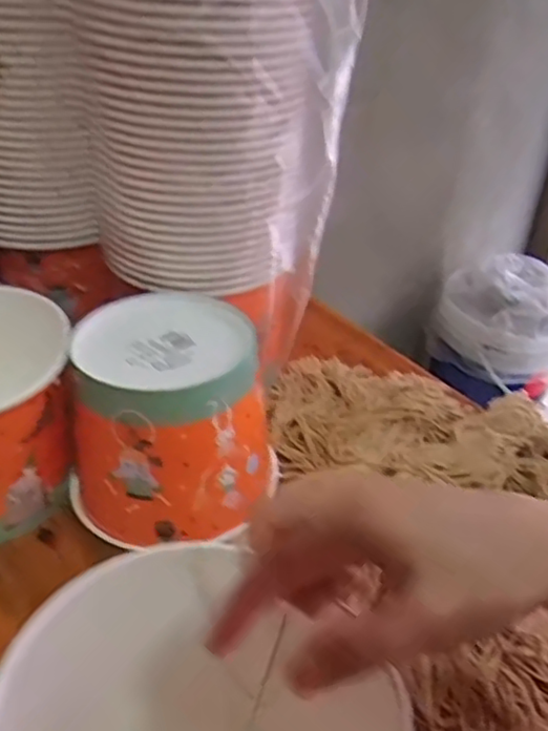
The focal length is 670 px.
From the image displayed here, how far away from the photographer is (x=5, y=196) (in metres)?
0.58

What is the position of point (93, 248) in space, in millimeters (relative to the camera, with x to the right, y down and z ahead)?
(-162, -105, 610)

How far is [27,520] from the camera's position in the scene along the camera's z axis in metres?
0.52

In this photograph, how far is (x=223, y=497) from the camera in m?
0.49

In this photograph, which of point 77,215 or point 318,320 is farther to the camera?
point 318,320

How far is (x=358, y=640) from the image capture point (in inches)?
9.18

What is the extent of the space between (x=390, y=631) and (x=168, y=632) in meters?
0.16

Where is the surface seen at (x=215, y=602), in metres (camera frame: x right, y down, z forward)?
(-0.030, 0.123, 0.349)

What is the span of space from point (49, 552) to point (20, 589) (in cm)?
3.4

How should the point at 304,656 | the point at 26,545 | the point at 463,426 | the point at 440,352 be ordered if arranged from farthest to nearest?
the point at 440,352 → the point at 463,426 → the point at 26,545 → the point at 304,656

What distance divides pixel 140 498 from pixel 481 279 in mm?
1097

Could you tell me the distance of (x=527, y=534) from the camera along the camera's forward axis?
26.1cm

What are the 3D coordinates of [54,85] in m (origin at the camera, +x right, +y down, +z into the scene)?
(-0.170, -0.217, 0.526)

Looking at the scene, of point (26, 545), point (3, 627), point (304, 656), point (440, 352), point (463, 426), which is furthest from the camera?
point (440, 352)

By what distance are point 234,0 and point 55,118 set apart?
7.33 inches

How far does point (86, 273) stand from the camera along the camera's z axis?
625 millimetres

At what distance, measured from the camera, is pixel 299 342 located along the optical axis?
735mm

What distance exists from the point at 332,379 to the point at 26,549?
30.5 centimetres

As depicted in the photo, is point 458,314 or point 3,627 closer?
point 3,627

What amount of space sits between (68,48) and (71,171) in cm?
9.7

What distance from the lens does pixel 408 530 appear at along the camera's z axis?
0.25 m

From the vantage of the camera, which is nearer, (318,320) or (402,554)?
(402,554)

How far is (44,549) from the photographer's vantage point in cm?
49.4
